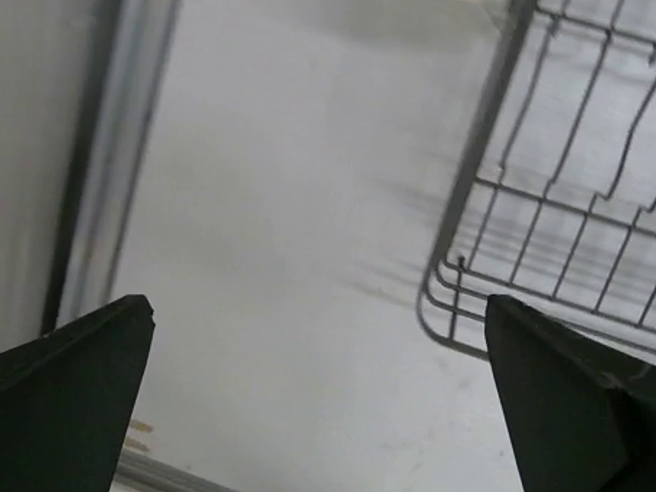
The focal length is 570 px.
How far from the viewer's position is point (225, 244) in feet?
1.411

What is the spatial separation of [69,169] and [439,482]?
0.394 m

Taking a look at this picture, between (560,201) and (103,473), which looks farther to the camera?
(560,201)

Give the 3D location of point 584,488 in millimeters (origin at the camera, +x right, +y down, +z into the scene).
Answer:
(42, 39, 90)

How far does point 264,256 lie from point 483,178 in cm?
16.9

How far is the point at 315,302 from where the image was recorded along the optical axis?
429 millimetres

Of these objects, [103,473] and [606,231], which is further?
[606,231]

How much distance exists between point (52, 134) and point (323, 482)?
35.3cm

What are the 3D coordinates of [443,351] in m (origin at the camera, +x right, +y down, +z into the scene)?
(0.086, 0.079, 0.422)

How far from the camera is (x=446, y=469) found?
44.1 centimetres

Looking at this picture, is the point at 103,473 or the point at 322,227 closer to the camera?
the point at 103,473

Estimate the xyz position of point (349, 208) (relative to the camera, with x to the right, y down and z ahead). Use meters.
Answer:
(0.016, -0.027, 0.410)

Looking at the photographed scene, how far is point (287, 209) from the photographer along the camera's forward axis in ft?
1.369

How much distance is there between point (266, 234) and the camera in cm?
42.4

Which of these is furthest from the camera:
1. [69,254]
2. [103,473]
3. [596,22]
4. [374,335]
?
[69,254]

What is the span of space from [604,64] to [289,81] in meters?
0.211

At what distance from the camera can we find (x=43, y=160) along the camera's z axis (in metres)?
0.447

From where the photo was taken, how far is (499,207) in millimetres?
394

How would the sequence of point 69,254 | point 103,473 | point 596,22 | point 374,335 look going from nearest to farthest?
point 103,473 < point 596,22 < point 374,335 < point 69,254

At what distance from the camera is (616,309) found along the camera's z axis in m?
0.395

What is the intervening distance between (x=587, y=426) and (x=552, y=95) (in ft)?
1.084

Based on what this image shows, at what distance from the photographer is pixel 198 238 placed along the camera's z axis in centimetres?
43.2

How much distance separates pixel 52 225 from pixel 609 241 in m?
0.440
